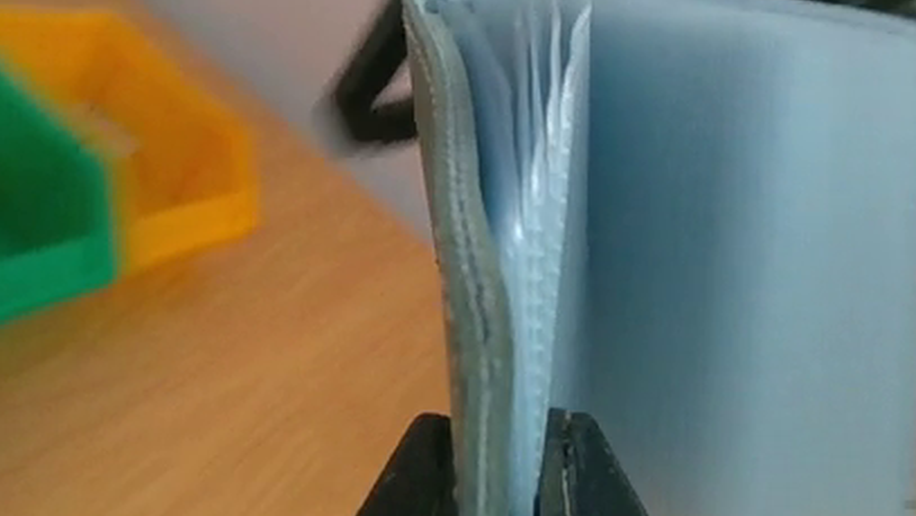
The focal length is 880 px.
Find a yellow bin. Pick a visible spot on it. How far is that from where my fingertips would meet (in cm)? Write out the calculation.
Where the fingertips would meet: pixel (503, 463), depth ≈ 9.5 cm
Yellow bin: pixel (176, 147), depth ≈ 58.7 cm
Ahead = object depth - fingertip depth = 58.7 - 9.5 = 49.2 cm
Right of the fingertips ≈ -21.5 cm
Down from the fingertips ≈ -3.6 cm
Straight-line distance = √(ahead² + right² + down²) = √(49.2² + (-21.5)² + (-3.6)²) = 53.8 cm
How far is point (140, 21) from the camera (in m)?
0.827
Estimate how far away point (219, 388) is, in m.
0.491
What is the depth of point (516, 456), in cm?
7.8
